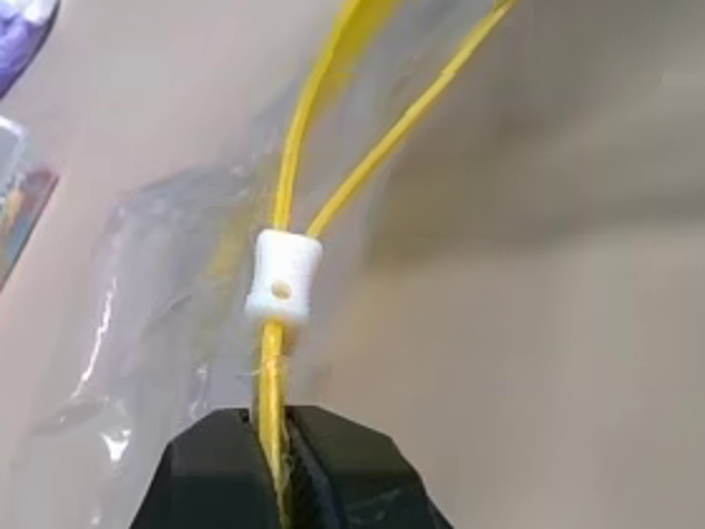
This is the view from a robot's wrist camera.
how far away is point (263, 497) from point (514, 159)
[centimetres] 14.0 cm
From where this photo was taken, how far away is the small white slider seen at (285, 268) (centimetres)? 10.4 cm
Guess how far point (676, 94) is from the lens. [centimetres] 18.7 cm
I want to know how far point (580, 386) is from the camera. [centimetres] 16.5 cm
